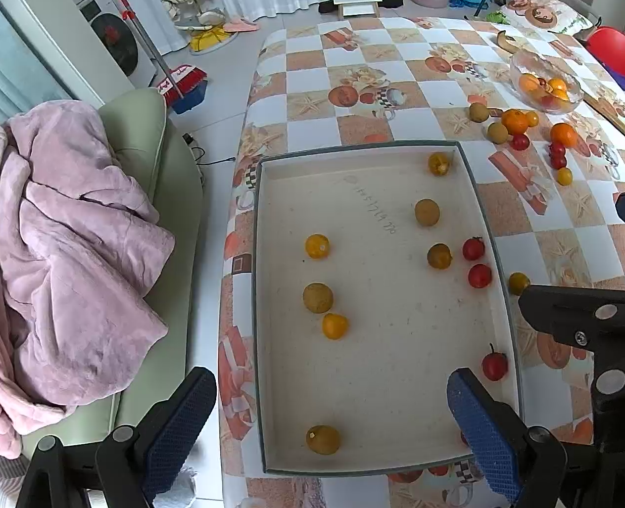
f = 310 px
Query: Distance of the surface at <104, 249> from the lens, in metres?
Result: 0.428
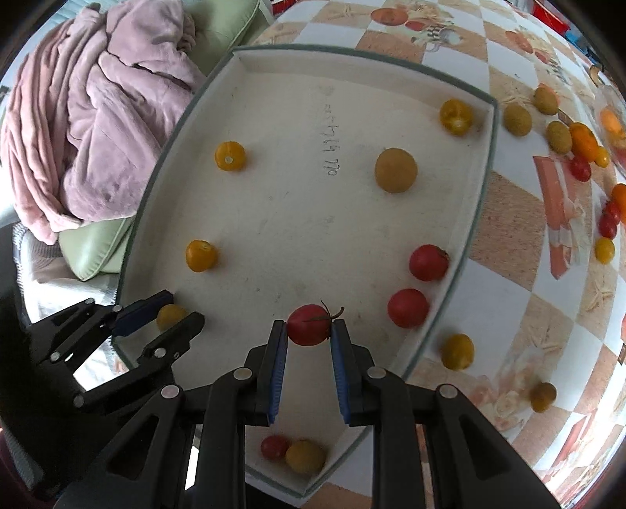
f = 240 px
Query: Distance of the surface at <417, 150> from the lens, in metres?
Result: 0.129
